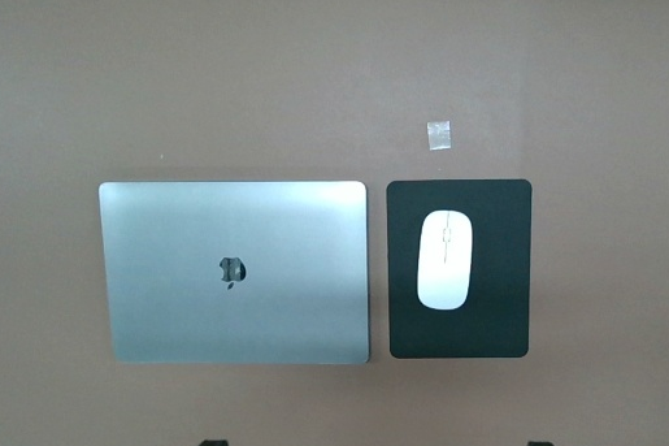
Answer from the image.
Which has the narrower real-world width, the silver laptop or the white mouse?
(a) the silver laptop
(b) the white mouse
(b)

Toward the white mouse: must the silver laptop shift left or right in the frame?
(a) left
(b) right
(b)

